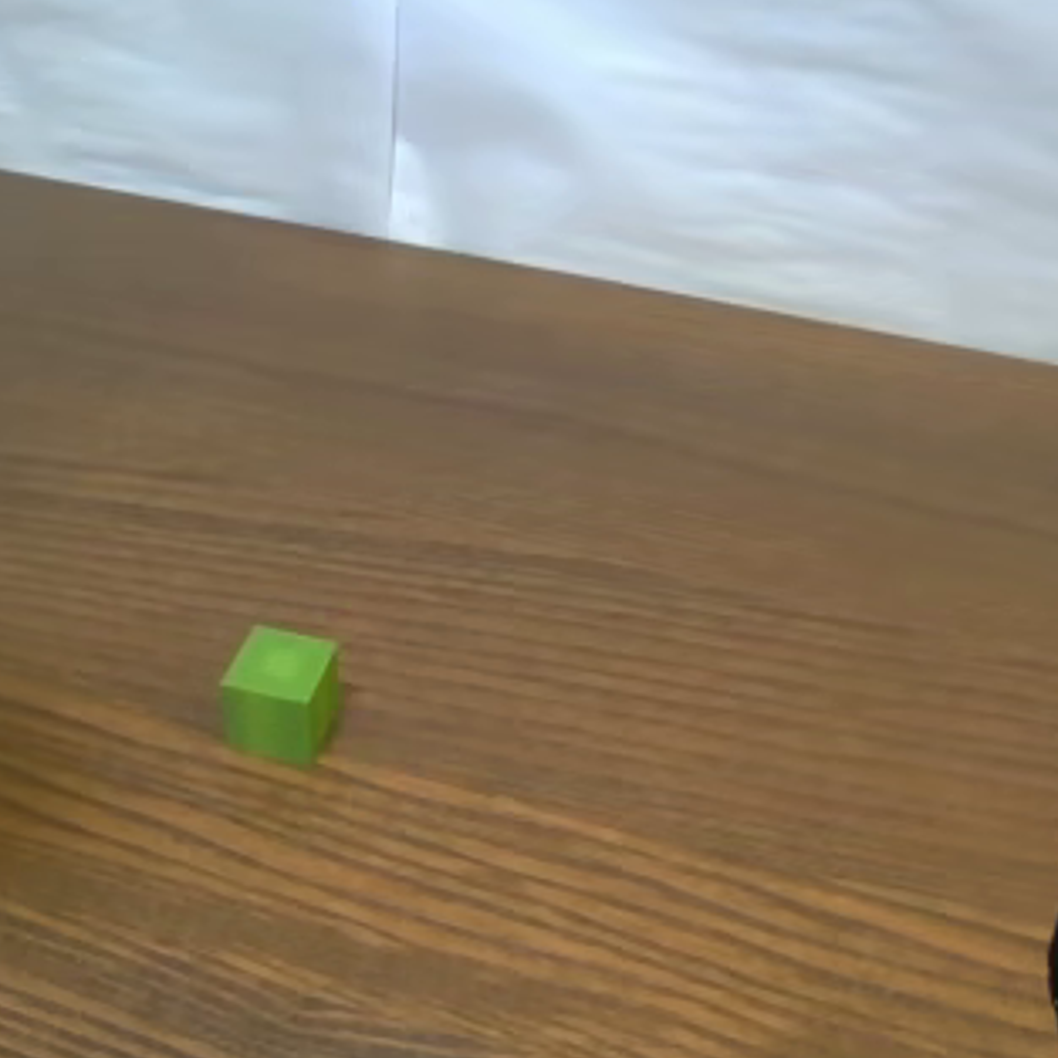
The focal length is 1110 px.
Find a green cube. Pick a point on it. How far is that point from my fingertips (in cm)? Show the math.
Where the fingertips would meet: at (511, 913), depth ≈ 9.9 cm
Green cube: at (285, 674), depth ≈ 32.0 cm
Ahead = object depth - fingertip depth = 32.0 - 9.9 = 22.1 cm
Right of the fingertips ≈ -6.5 cm
Down from the fingertips ≈ -0.1 cm
Straight-line distance = sqrt(ahead^2 + right^2 + down^2) = sqrt(22.1^2 + (-6.5)^2 + (-0.1)^2) = 23.0 cm
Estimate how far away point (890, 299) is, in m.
0.602
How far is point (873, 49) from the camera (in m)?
0.532
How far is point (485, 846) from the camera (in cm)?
30.8
